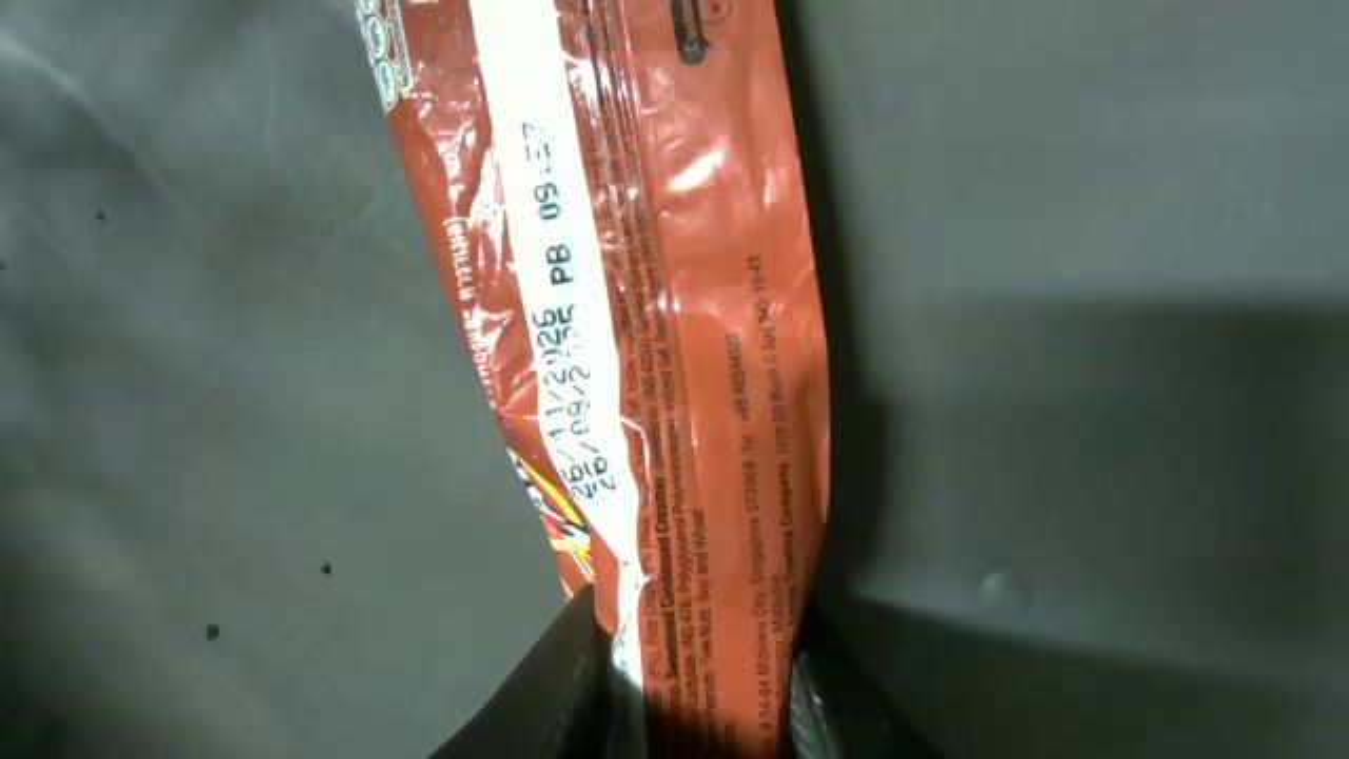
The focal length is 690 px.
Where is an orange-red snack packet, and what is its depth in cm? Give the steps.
Pixel: (593, 112)
Edge pixels: (484, 390), (824, 336)
Apparent span = √((824 - 484)² + (390 - 336)²) = 344 px
Actual span ≈ 4.0 cm
Depth = focal length × actual span / apparent span = 690 × 4.0 / 344 = 8.0 cm
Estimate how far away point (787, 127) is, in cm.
7.6
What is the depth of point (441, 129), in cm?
8.1
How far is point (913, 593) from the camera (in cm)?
9.0
